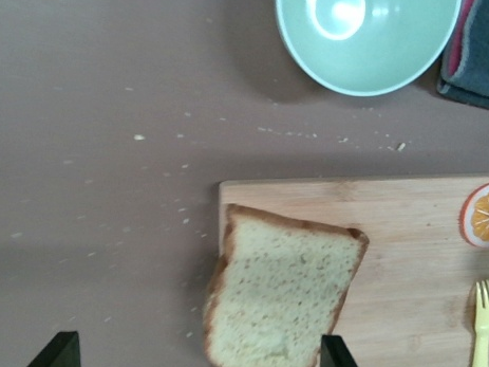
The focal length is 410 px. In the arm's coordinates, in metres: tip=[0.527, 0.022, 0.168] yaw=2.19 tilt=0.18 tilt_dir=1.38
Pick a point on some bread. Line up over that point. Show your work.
Bread: at (285, 270)
Going straight down, the gripper lands at: (188, 218)
Offset right in the image ≈ 0.072 m
Offset up in the image ≈ -0.035 m
Image right, in the arm's axes = (cos(yaw), sin(yaw)) = (cos(2.19), sin(2.19)) = (-0.580, 0.814)
Image up, in the arm's axes = (-sin(yaw), cos(yaw)) = (-0.814, -0.580)
Move = offset right · image right + offset up · image up = 0.072 · (-0.580, 0.814) + (-0.035) · (-0.814, -0.580) = (-0.013, 0.079) m
New position = tip + move = (0.527, 0.022) + (-0.013, 0.079) = (0.514, 0.101) m
Distance to move = √((-0.013)² + 0.079²) = 0.080 m
Already lined up (within 0.02 m)? 0.080 ≥ 0.02, so no
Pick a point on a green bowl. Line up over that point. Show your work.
Green bowl: at (368, 8)
Going straight down, the gripper lands at: (188, 218)
Offset right in the image ≈ 0.131 m
Offset up in the image ≈ 0.155 m
Image right, in the arm's axes = (cos(yaw), sin(yaw)) = (cos(2.19), sin(2.19)) = (-0.580, 0.814)
Image up, in the arm's axes = (-sin(yaw), cos(yaw)) = (-0.814, -0.580)
Move = offset right · image right + offset up · image up = 0.131 · (-0.580, 0.814) + 0.155 · (-0.814, -0.580) = (-0.202, 0.017) m
New position = tip + move = (0.527, 0.022) + (-0.202, 0.017) = (0.325, 0.039) m
Distance to move = √((-0.202)² + 0.017²) = 0.203 m
Already lined up (within 0.02 m)? 0.203 ≥ 0.02, so no
